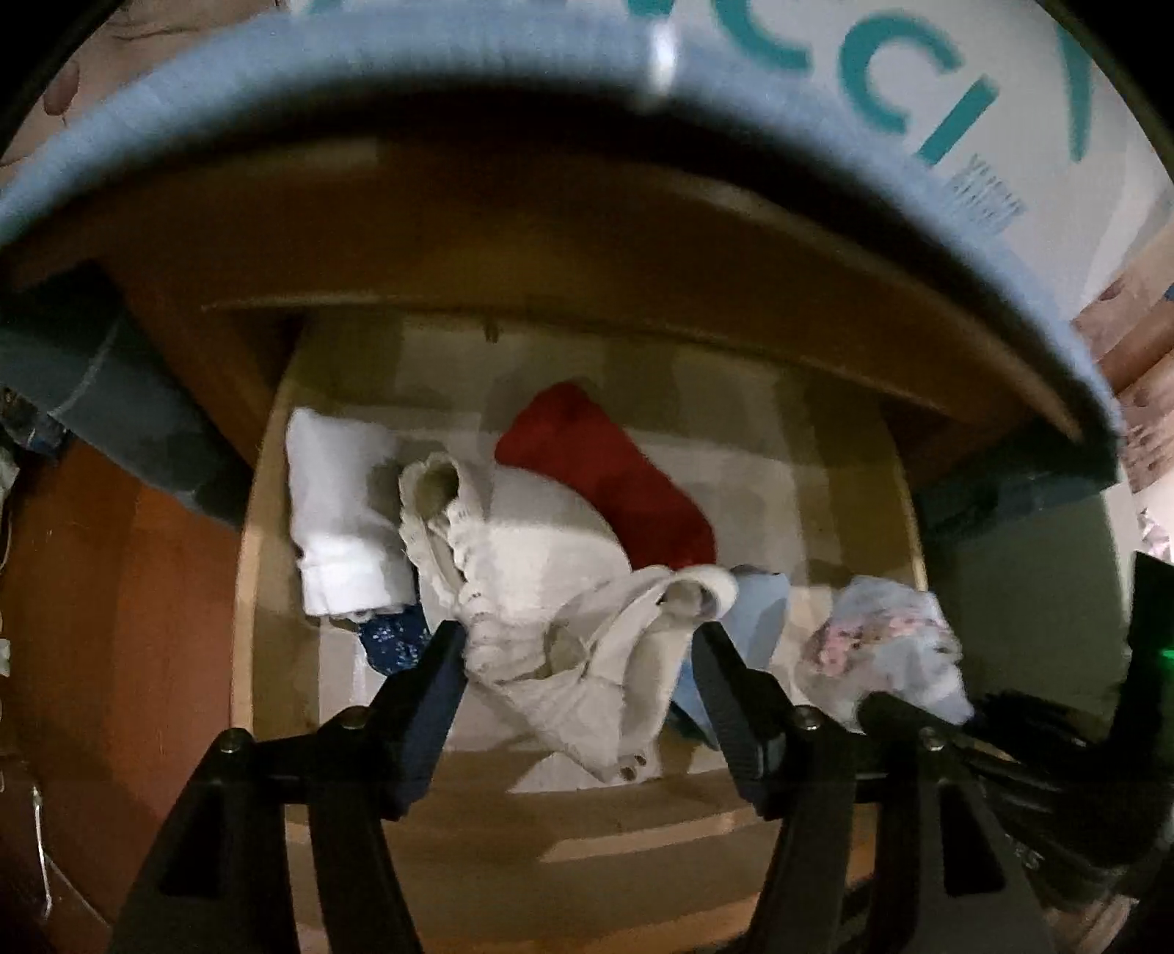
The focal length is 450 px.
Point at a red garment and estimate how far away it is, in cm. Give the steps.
Position in the image: (609, 476)
Opposite edges: (522, 411), (715, 562)
Apparent span = √((715 - 522)² + (562 - 411)²) = 245 px
Actual span ≈ 12.5 cm
Depth = focal length × actual span / apparent span = 450 × 12.5 / 245 = 23.0 cm
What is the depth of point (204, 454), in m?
0.187
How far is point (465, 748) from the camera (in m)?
0.201
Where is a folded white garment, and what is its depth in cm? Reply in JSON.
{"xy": [337, 514], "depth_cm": 16.2}
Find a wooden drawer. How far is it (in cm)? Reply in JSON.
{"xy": [246, 587], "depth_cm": 14.1}
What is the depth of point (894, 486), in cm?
24.1
